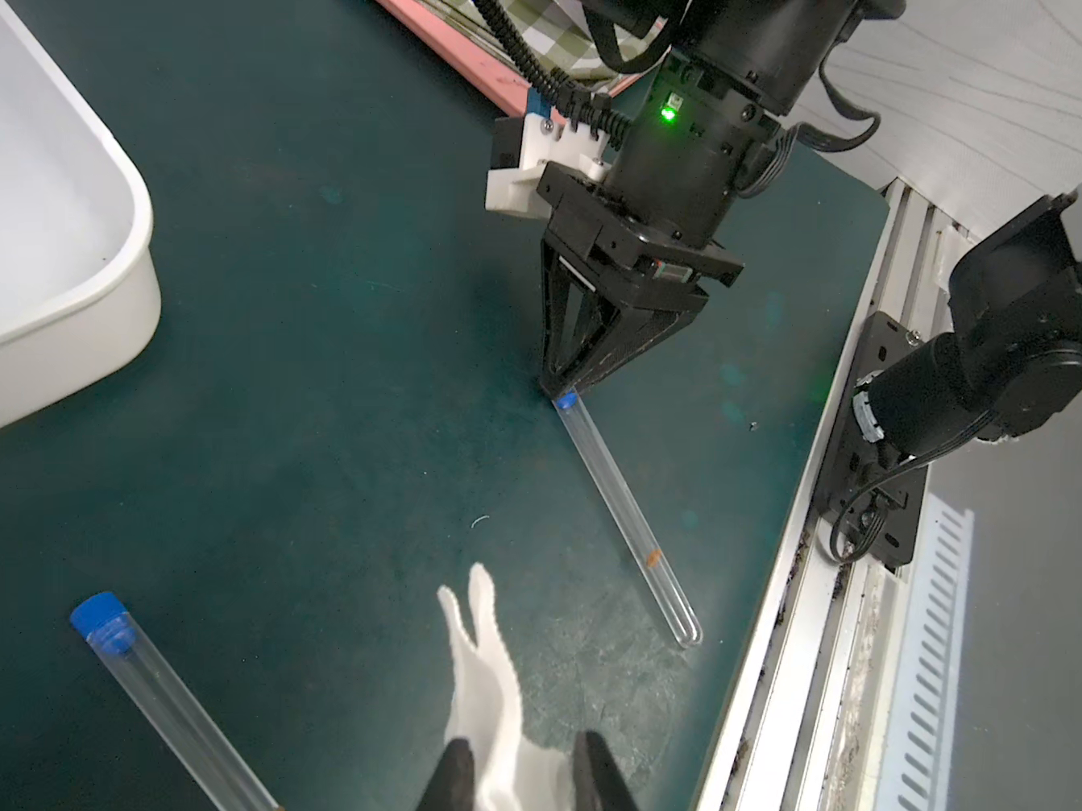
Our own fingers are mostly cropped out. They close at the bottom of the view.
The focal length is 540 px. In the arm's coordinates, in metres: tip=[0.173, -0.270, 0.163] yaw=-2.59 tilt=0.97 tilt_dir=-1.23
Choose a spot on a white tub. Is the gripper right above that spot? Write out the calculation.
White tub: pixel (26, 183)
Spot straight below the gripper: (525, 772)
Error right in the image ≈ -0.219 m
Error up in the image ≈ 0.245 m
Image right, in the arm's axes = (cos(yaw), sin(yaw)) = (cos(-2.59), sin(-2.59)) = (-0.852, -0.524)
Image up, in the arm's axes = (-sin(yaw), cos(yaw)) = (0.524, -0.852)
Move = error right · image right + error up · image up = -0.219 · (-0.852, -0.524) + 0.245 · (0.524, -0.852) = (0.315, -0.094) m
Target = tip + move = (0.173, -0.270) + (0.315, -0.094) = (0.488, -0.364) m
Distance to move = √(0.315² + (-0.094)²) = 0.329 m
Lined up (within 0.02 m)? 0.329 ≥ 0.02, so no
